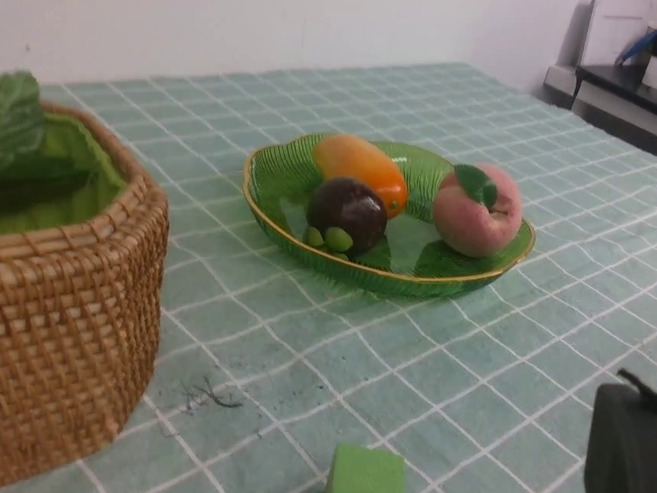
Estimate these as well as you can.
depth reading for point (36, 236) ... 300 mm.
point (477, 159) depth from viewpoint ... 882 mm.
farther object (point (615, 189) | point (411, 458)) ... Point (615, 189).
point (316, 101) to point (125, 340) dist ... 652 mm.
